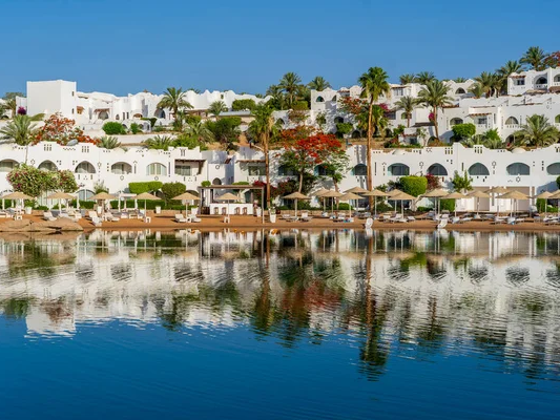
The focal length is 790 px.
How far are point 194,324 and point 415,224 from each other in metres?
34.2

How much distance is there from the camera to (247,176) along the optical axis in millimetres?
65245

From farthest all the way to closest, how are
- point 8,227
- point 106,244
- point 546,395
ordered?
point 8,227, point 106,244, point 546,395

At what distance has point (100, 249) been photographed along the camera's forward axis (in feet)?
115

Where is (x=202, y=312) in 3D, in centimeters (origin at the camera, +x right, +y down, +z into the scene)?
(-194, 255, 1957)

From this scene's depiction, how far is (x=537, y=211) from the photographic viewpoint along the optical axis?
183ft

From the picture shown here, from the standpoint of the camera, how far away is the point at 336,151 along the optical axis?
61.9 meters

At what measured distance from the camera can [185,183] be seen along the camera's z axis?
217ft

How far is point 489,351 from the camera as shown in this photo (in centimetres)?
1563

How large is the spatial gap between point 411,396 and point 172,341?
567cm

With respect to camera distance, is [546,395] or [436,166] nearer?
[546,395]

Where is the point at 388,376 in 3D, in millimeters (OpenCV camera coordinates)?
(1926, 2964, 13988)

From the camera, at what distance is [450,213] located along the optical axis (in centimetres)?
5587

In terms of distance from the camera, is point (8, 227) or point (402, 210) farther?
point (402, 210)

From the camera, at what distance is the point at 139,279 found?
25.3 m

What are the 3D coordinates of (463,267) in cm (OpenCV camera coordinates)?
(682, 212, 2917)

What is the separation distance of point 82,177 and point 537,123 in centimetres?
3773

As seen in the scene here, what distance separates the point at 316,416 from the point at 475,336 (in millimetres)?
6149

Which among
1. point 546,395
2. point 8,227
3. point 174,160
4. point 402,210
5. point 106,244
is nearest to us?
point 546,395

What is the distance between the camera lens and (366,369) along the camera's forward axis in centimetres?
1446

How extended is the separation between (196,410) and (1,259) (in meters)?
20.8

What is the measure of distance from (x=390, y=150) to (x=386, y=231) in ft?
53.5

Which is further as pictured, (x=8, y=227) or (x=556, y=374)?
(x=8, y=227)
